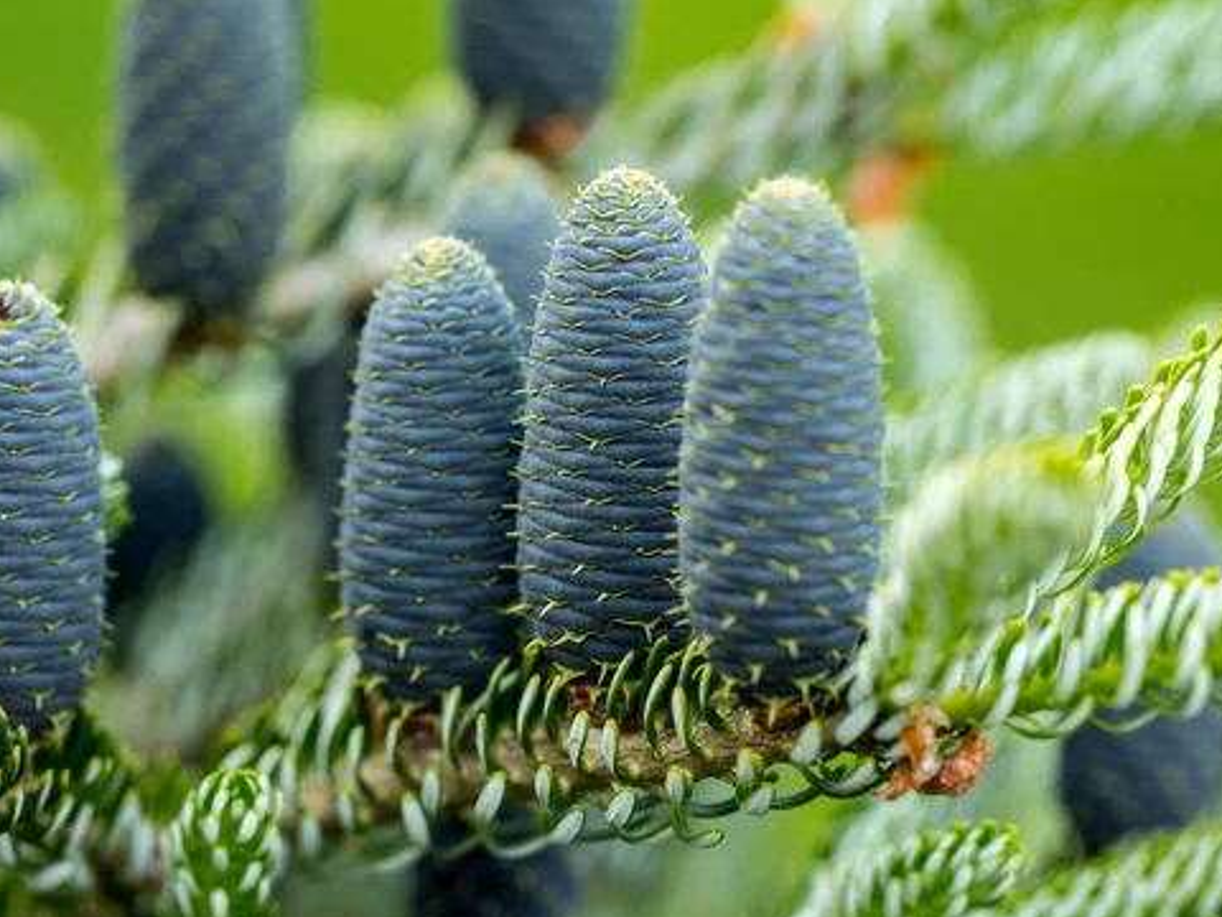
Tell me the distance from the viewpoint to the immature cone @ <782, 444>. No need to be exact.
35 cm
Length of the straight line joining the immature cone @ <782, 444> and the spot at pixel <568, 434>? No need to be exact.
3 cm
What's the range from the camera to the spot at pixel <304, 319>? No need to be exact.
49 cm
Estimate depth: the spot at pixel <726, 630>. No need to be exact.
35 cm
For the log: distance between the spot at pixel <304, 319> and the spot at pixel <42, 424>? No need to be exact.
12 cm
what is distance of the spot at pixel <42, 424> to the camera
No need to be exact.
38 cm
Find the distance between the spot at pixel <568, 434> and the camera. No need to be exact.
37 cm
